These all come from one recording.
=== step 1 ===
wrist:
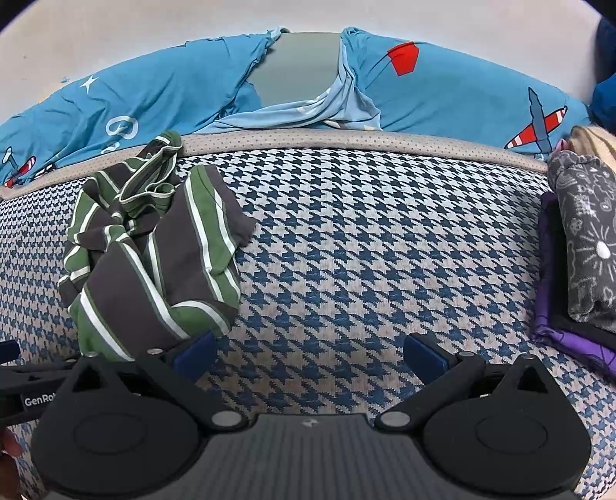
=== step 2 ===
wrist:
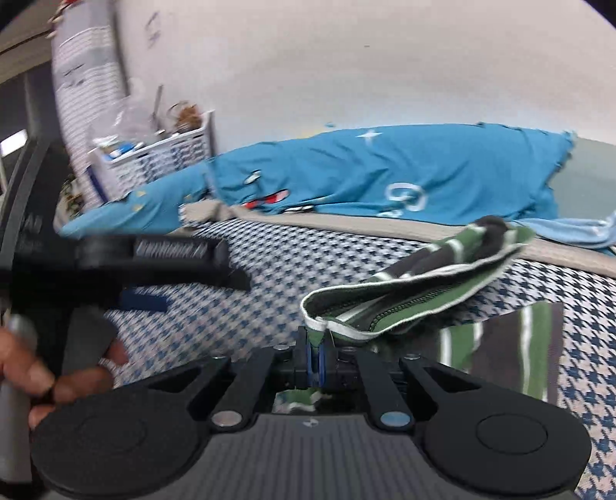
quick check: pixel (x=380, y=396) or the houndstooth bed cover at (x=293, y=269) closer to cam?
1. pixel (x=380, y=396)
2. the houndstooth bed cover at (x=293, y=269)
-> 1.
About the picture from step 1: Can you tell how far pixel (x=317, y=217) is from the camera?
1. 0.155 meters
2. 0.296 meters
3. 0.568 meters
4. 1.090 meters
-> 2.
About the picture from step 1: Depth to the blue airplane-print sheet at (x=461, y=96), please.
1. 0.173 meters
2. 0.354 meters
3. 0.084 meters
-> 2.
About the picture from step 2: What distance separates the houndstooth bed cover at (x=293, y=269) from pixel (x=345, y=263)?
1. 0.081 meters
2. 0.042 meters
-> 1.
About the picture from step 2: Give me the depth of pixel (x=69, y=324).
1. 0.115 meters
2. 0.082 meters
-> 1.
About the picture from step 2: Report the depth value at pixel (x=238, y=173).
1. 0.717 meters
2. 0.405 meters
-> 1.
